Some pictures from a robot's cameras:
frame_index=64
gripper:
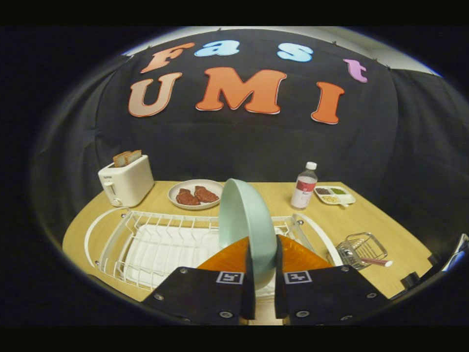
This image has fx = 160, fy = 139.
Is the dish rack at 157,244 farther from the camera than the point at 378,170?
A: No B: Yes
A

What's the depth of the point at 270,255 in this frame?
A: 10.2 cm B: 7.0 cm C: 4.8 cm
A

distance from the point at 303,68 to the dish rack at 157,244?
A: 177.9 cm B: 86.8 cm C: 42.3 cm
B

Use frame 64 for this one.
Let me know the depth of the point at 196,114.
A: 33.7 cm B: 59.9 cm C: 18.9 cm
B

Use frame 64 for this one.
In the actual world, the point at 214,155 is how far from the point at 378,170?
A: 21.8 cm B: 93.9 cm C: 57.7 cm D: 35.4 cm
B

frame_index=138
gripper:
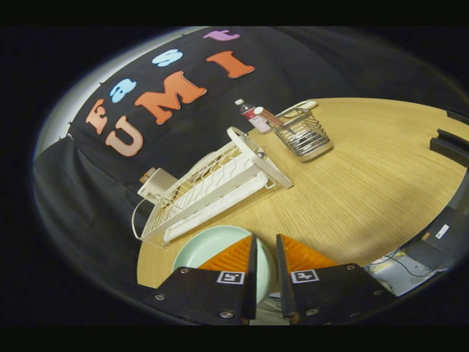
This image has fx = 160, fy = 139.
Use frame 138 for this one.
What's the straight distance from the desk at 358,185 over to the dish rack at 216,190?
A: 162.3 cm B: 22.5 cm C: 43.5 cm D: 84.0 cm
B

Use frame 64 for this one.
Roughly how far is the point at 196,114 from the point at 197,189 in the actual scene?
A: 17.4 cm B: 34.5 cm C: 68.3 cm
B

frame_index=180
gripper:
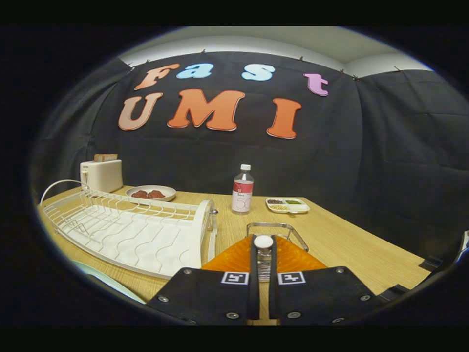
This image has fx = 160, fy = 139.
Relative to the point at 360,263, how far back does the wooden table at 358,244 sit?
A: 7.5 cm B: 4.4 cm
A

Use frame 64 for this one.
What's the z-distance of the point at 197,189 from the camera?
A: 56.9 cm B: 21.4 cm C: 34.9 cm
A

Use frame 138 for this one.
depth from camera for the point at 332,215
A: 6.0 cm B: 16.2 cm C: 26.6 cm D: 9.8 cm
B

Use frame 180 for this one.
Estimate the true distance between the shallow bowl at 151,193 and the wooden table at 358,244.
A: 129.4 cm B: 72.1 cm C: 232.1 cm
B

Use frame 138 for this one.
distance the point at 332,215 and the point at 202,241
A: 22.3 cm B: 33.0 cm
A

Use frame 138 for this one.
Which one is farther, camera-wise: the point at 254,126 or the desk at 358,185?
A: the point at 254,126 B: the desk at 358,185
A

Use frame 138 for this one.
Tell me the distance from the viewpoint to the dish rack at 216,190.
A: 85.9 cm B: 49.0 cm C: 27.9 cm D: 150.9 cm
C

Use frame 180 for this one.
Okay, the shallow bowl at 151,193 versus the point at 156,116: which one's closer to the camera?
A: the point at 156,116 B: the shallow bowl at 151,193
B

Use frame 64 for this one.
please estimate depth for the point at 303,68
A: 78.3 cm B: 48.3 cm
B

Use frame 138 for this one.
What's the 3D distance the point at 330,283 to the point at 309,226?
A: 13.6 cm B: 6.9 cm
A

